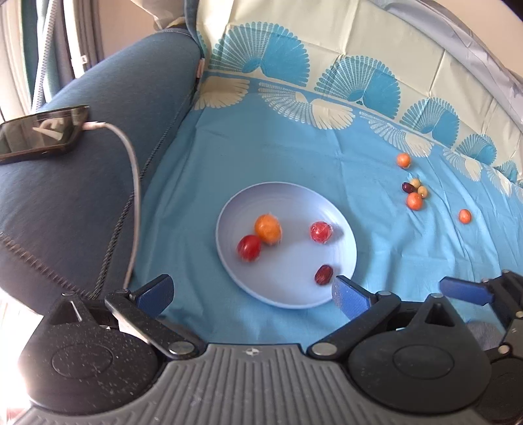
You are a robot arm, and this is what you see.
Not the length, the width: how wide is the orange fruit at (267,228), in cm? Use a full sentence. Side to side, the width of the orange fruit at (267,228) is about 3.2 cm.
What's the camera's distance to the blue sofa armrest, in cm? Use a full sentence. Relative to the camera, the blue sofa armrest sits at a depth of 17.8 cm.
If you measured from the camera, would the phone or the orange fruit at (267,228) be closer? Use a full sentence. Of the two, the phone and the orange fruit at (267,228), the one nearest the camera is the phone.
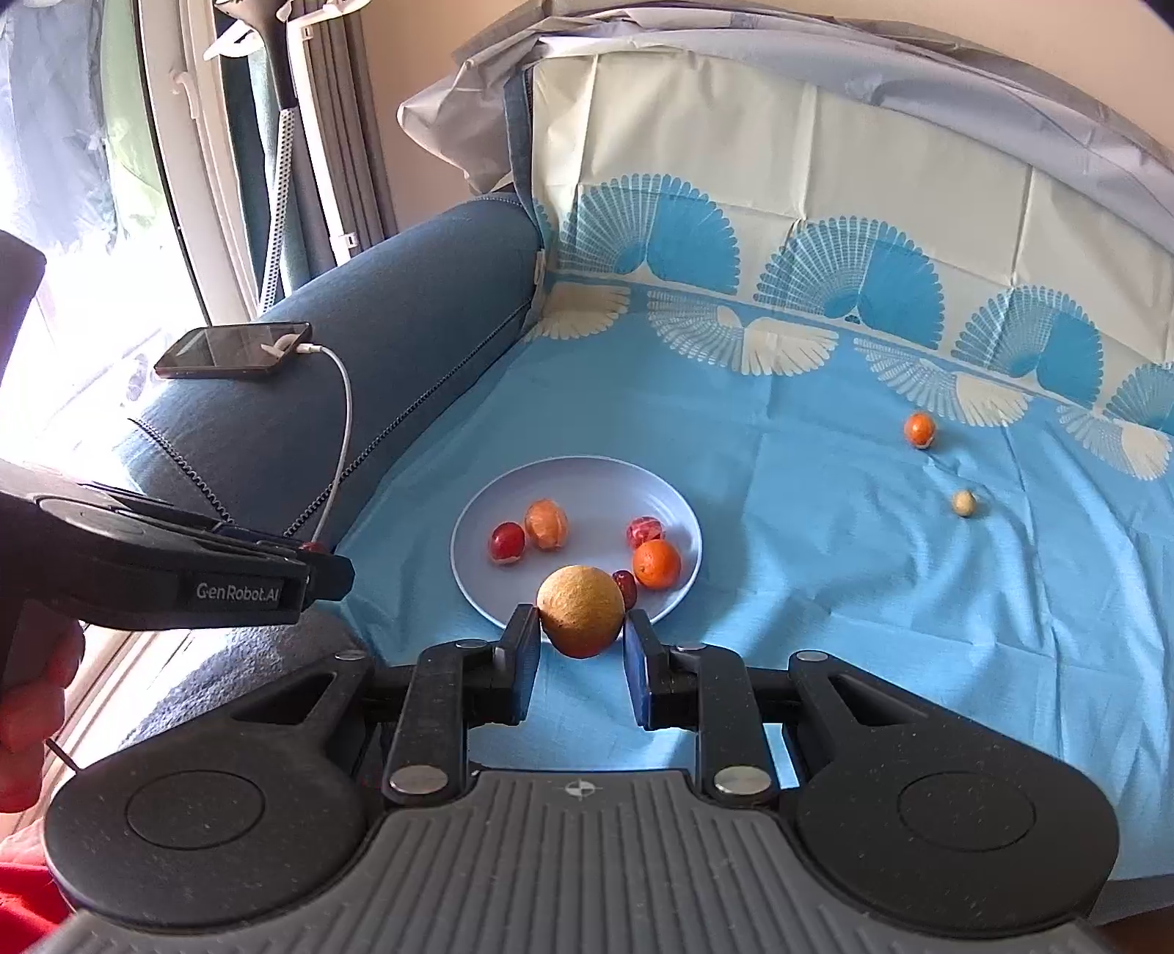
What's the camera's distance to the blue cloth at (1029,614), in cm? Use a full sentence. Relative to the camera, the blue cloth at (1029,614) sits at a depth of 35.6 cm.
If you measured from the camera, would the small orange fruit at (654,561) or the plate be closer? Use a full sentence. Of the two, the small orange fruit at (654,561) and the plate, the one nearest the camera is the small orange fruit.
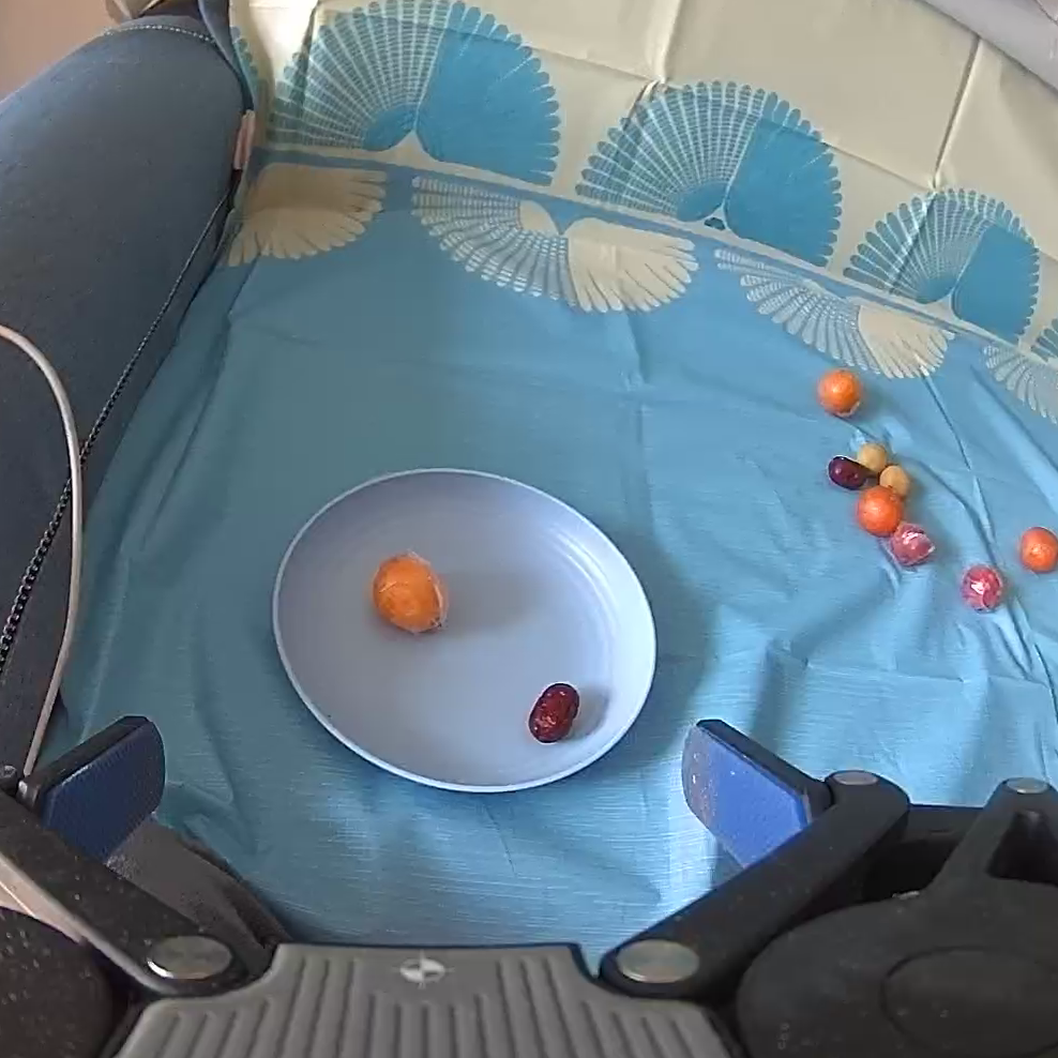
What's the camera's distance to the orange fruit at (407,593), in cm? Use a full sentence. Relative to the camera, the orange fruit at (407,593) sits at a depth of 40.0 cm.
If you measured from the camera, would the blue cloth at (312,376) or the small dark red fruit at (556,709) be closer? Use a full sentence. Of the two, the blue cloth at (312,376) and the small dark red fruit at (556,709), the one nearest the camera is the small dark red fruit.
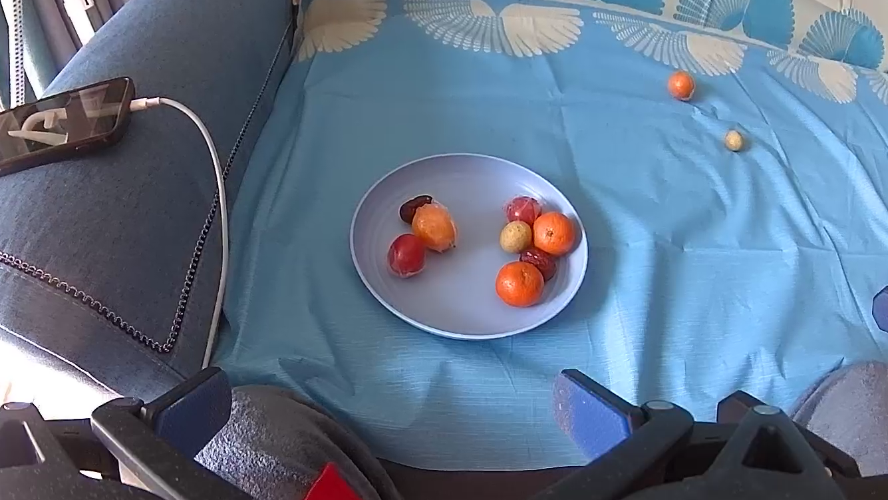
What's the camera's distance to the phone, in cm? Use a full sentence. Relative to the camera, the phone sits at a depth of 29.7 cm.
